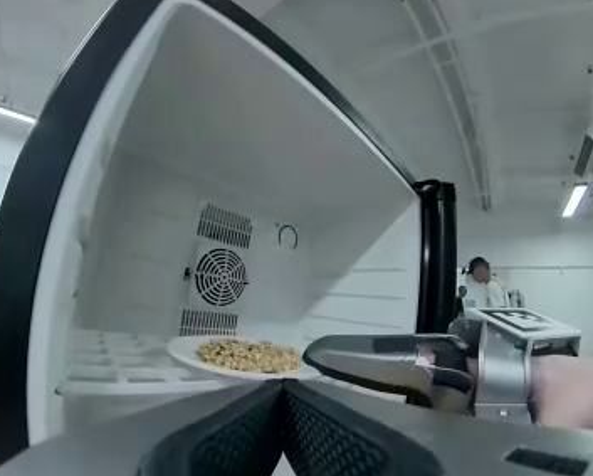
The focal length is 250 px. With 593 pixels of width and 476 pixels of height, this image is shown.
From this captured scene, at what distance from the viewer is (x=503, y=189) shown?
154.19 inches

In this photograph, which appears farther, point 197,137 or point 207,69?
point 197,137

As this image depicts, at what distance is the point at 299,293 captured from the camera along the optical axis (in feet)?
1.441

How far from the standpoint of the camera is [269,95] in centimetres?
19.5

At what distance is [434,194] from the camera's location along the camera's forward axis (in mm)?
351

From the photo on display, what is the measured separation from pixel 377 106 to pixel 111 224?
10.716 ft

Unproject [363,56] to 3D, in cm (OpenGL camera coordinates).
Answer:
(68.8, 181.4, -225.1)

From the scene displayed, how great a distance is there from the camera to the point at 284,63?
17.2cm

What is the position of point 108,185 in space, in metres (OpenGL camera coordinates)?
(-0.210, 0.063, -0.241)

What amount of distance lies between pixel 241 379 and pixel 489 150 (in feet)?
14.113

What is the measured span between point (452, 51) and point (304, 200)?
107.74 inches

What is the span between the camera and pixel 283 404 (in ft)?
0.301

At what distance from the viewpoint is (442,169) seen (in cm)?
377.3

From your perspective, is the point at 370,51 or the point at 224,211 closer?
the point at 224,211

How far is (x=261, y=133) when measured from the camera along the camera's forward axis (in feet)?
0.790

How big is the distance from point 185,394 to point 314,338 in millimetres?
298

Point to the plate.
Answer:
(239, 357)

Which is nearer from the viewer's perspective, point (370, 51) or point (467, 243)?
point (370, 51)
